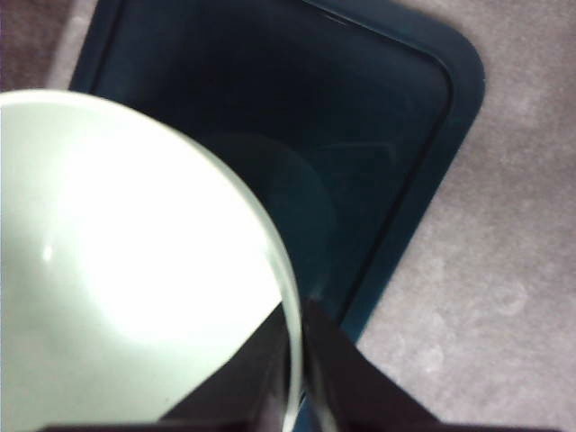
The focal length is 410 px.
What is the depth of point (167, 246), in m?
0.152
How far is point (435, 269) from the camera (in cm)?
17.1
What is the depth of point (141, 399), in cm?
14.6
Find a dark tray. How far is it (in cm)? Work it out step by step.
Location: (340, 105)
Edge pixels: (93, 20), (430, 198)
Size in the image = sqrt((430 - 93)^2 + (198 - 20)^2) = 381 px
Physical size ≈ 16.0 cm
Depth = focal length * physical size / size in the image = 410 * 16.0 / 381 = 17.2 cm
